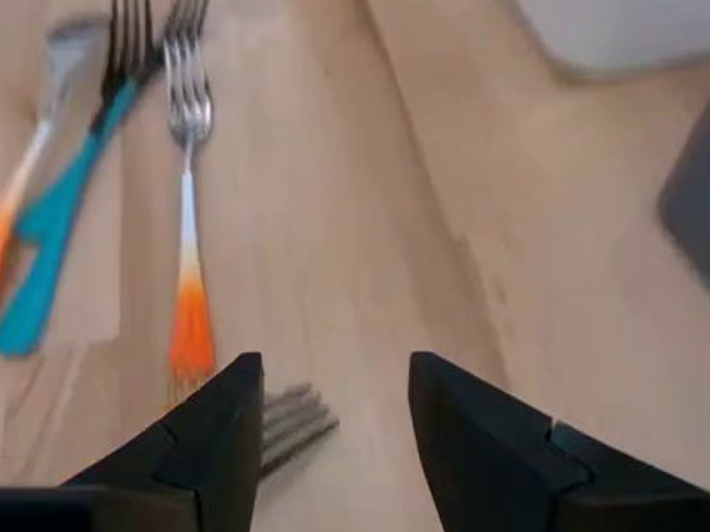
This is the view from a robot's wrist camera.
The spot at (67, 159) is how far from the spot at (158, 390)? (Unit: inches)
Taking depth into account, the spot at (158, 390) and the spot at (67, 159) are 5.2 in apart.
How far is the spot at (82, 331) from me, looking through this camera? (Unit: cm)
Seen from the camera, the spot at (82, 331) lies at a depth of 21.3 cm.
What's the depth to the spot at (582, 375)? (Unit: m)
The spot at (582, 375) sits 0.202 m from the camera.
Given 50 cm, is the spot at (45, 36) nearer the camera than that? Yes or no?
yes
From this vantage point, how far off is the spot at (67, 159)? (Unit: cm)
The spot at (67, 159) is at a depth of 25.7 cm.
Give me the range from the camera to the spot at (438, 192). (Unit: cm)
In camera coordinates, the spot at (438, 192) has a depth of 24.2 cm.
